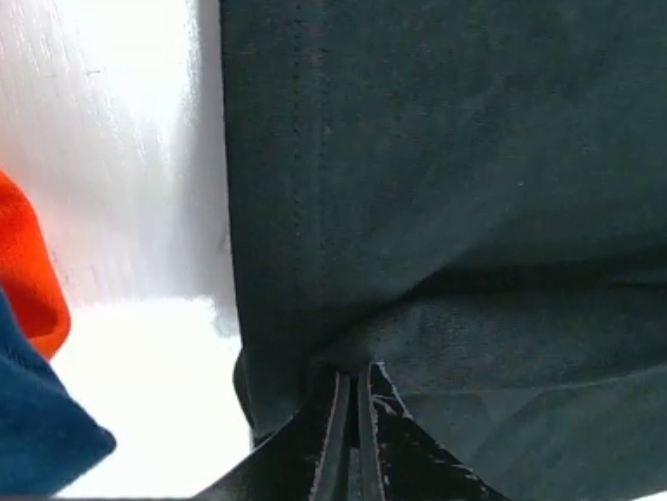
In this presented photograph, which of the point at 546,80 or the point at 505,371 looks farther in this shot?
the point at 505,371

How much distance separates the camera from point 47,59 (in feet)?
0.40

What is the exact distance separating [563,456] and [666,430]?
1.74 inches

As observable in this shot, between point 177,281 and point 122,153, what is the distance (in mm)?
31

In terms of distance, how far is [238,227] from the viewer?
0.478 ft

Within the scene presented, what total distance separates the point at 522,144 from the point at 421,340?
5.4 cm

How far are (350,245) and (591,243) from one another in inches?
2.82

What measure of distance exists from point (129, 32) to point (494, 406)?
0.482ft

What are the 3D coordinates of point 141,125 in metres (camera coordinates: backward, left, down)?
(-0.132, 0.037, -0.023)

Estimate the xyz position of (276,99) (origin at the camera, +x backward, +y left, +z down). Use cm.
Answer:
(-13.5, 1.2, -2.9)

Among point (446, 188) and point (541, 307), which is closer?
point (446, 188)

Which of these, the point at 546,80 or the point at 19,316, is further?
the point at 546,80

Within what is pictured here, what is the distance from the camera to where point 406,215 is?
15.4 cm

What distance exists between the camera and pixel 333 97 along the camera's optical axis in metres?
0.14

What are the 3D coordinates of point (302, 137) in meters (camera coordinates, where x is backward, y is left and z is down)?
(-0.139, 0.007, -0.022)

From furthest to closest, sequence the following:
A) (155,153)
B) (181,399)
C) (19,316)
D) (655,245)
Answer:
(655,245) → (181,399) → (155,153) → (19,316)

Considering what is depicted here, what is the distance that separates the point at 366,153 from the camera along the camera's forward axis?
14.4cm

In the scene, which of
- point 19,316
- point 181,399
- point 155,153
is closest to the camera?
point 19,316

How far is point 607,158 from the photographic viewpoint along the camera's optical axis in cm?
16.6

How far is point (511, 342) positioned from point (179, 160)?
0.10m

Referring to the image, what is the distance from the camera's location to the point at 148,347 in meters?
0.16

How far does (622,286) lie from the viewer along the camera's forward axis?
196mm

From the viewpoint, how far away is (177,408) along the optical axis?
16.7 cm
